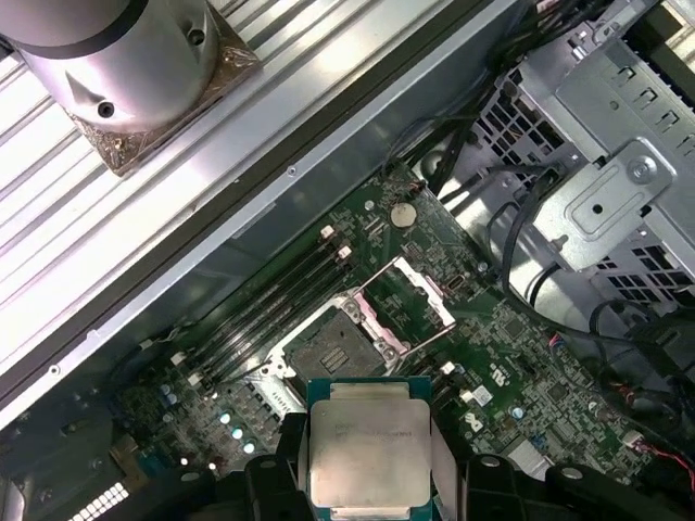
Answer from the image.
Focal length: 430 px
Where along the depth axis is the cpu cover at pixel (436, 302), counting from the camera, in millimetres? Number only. 301
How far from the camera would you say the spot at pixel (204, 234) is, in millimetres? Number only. 192
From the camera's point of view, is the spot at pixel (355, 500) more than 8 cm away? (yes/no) Yes
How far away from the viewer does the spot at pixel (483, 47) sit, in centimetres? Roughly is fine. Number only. 26
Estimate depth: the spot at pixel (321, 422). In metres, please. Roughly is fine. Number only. 0.15
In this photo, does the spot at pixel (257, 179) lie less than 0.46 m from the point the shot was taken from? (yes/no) Yes
